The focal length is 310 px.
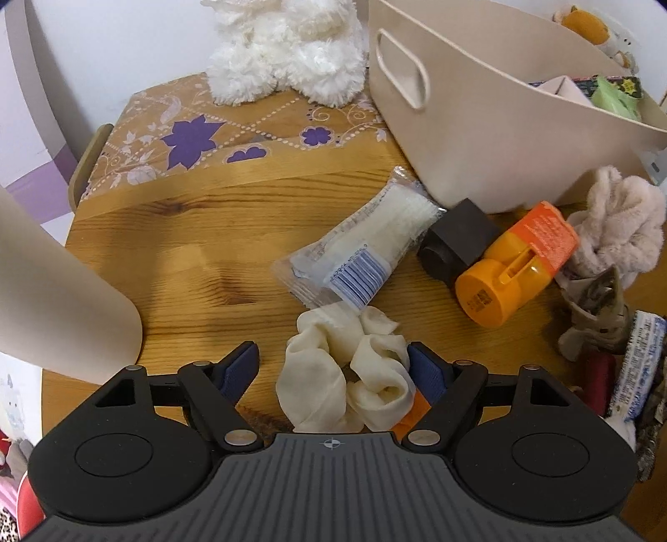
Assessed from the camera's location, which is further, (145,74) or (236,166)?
(145,74)

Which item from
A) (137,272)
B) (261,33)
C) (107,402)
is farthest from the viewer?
(261,33)

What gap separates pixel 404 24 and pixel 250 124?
0.555 ft

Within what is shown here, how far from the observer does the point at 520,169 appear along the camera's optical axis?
14.7 centimetres

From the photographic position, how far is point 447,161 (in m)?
0.17

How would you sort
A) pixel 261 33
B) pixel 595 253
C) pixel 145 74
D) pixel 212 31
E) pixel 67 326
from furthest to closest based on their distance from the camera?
pixel 145 74 → pixel 212 31 → pixel 261 33 → pixel 595 253 → pixel 67 326

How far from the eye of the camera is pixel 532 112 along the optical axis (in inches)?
4.22

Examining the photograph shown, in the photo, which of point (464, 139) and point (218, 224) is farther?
point (218, 224)

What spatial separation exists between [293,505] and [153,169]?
0.28 metres

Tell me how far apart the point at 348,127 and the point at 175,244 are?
172 mm

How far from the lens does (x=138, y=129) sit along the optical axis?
10.60 inches

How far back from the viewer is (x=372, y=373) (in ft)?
0.39

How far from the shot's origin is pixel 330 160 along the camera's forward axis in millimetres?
233

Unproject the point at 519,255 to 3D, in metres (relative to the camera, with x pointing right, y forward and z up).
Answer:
(0.094, 0.136, 0.009)

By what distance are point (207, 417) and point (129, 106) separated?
41.4cm

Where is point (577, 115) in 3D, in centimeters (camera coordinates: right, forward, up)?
(12.2, 10.2, 7.8)

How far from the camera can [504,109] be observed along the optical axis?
0.11 metres

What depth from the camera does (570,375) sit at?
0.15 m

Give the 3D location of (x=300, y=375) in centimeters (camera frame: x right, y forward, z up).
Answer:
(-1.3, 12.2, -4.2)

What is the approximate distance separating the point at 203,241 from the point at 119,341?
0.294ft

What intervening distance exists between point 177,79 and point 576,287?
46.8 centimetres

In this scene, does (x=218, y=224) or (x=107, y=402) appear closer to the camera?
(x=107, y=402)

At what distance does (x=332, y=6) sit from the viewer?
18.0cm
